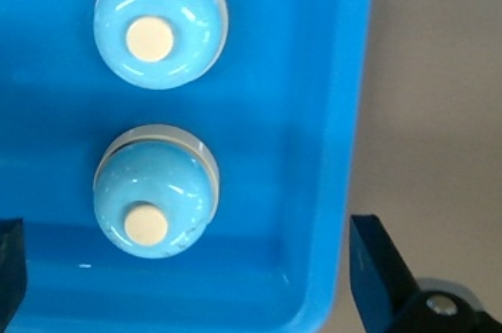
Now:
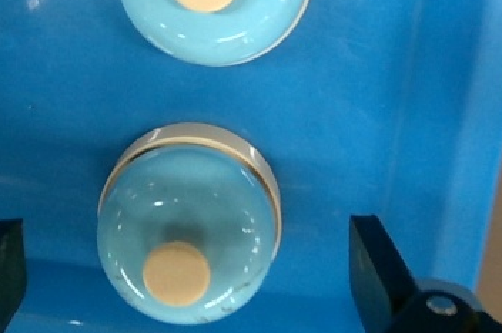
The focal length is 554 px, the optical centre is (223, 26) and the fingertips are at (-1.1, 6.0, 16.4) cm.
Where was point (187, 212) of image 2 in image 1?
[152, 185]
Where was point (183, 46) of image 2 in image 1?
[142, 79]
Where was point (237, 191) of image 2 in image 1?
[185, 170]
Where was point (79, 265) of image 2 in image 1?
[82, 225]
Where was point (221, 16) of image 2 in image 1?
[164, 61]
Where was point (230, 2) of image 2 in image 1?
[168, 52]
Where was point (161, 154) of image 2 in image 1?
[134, 148]
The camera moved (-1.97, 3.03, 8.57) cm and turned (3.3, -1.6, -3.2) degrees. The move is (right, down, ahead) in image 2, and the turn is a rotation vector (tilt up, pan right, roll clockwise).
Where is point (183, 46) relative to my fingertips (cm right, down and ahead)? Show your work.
Same point in image 1: (142, 79)
Lens distortion: small
Corrected for the turn = (142, 79) rotated by (-3.3, 1.6, 3.2) degrees = (154, 107)
Parallax in y = 107 − 46 = 61 px
Pixels from centre = 107 − 26 = 81 px
Depth = (focal length × move down − pixels from centre × move ahead) / parallax = (554 × 3.03 − 81 × 8.57) / 61 = (1678.62 − 694.17) / 61 = 984.45 / 61 = 16.1 cm
Right of the camera = (x − centre x) × depth / focal length = (183 − 223) × 16.1 / 554 = -1.2 cm
Down from the camera = (y − centre y) × depth / focal length = (46 − 26) × 16.1 / 554 = 0.6 cm
Offset = (right, down, depth) − fingertips = (-1.2, 0.6, 16.1) − (-1.1, 6.0, 16.4) = (-0.1, -5.4, -0.3) cm
Between the fingers? no
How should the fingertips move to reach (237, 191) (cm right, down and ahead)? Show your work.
Same point in image 1: (185, 170)
Lens distortion: small
Corrected for the turn = (185, 170) rotated by (-3.3, 1.6, 3.2) degrees = (191, 202)
Parallax in x = 191 − 237 = -46 px
Pixels from centre = 191 − 223 = -32 px
Depth = (focal length × move right − pixels from centre × move ahead) / parallax = (554 × (-1.97) − (-32) × 8.57) / (-46) = (-1091.38 − (-274.24)) / (-46) = -817.14 / (-46) = 17.8 cm
Right of the camera = (x − centre x) × depth / focal length = (237 − 223) × 17.8 / 554 = 0.4 cm
Down from the camera = (y − centre y) × depth / focal length = (191 − 26) × 17.8 / 554 = 5.3 cm
Offset = (right, down, depth) − fingertips = (0.4, 5.3, 17.8) − (-1.1, 6.0, 16.4) = (1.5, -0.7, 1.4) cm
Between the fingers? maybe
